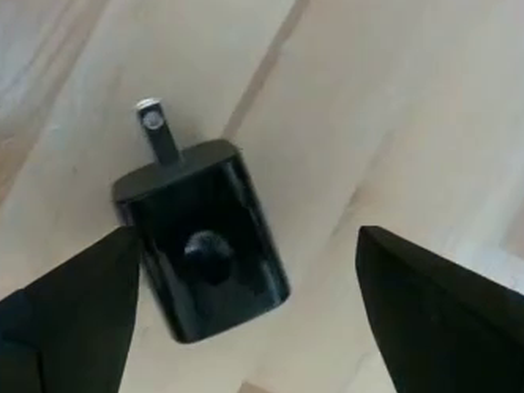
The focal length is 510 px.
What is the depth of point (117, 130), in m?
0.14
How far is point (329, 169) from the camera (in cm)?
14.9
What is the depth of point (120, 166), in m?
0.14
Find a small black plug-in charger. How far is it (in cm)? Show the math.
Location: (199, 243)
Opposite edges: (145, 102), (238, 323)
Span in the image = √((238 − 145)² + (323 − 102)²) = 240 px
True span ≈ 6.2 cm
Distance from the camera = focal length × true span ÷ span in the image = 510 × 6.2 ÷ 240 = 13.2 cm
